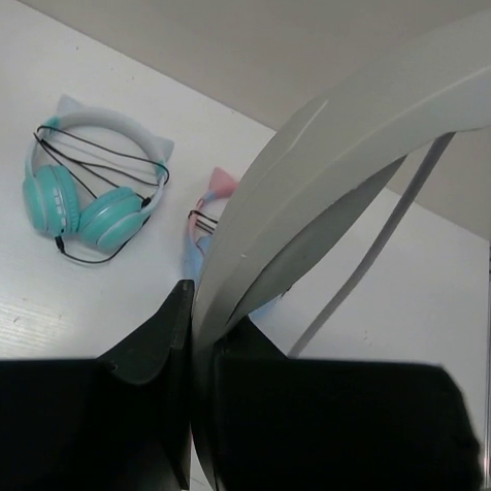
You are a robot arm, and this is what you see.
[request] Tell me the distance from the viewpoint to the headphones located at (x=118, y=213). (in cm) Tell me briefly.
[reply] Relative to the camera, the headphones located at (x=118, y=213) sits at a depth of 49.0 cm.
[request] Looking at the headphones located at (x=118, y=213), how wide is it in cm? Tell me briefly.
[reply] The real-world width of the headphones located at (x=118, y=213) is close to 17.1 cm.
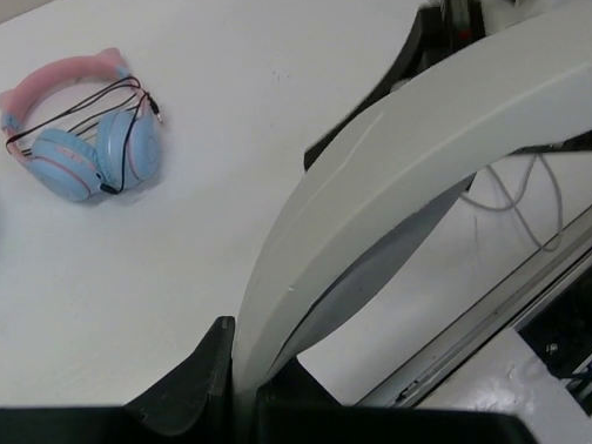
[request] Tell me the distance from the viewpoint to the headphones located at (x=75, y=168). (in cm) Tell me briefly.
[reply] Relative to the camera, the headphones located at (x=75, y=168) sits at a depth of 50.0 cm.
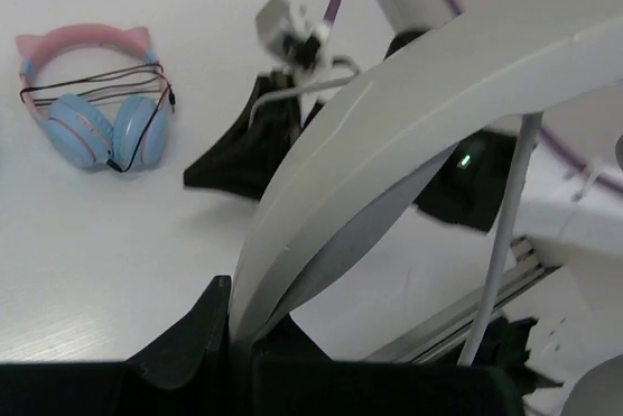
[request] Tell me the distance from the viewpoint to the headphones located at (x=78, y=129). (in cm) Tell me briefly.
[reply] Relative to the camera, the headphones located at (x=78, y=129) sits at a depth of 49.2 cm.
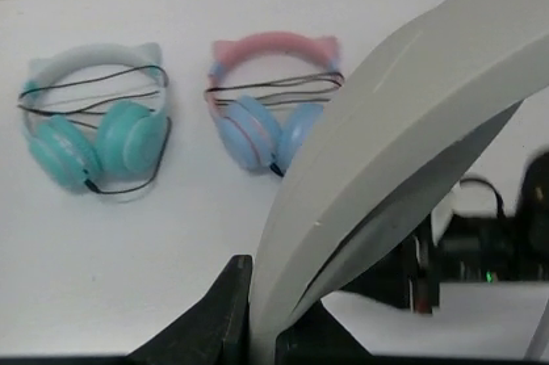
[request] Tell me the distance from the viewpoint to the headphones located at (x=126, y=149). (in cm) Tell me briefly.
[reply] Relative to the camera, the headphones located at (x=126, y=149) sits at a depth of 58.0 cm.
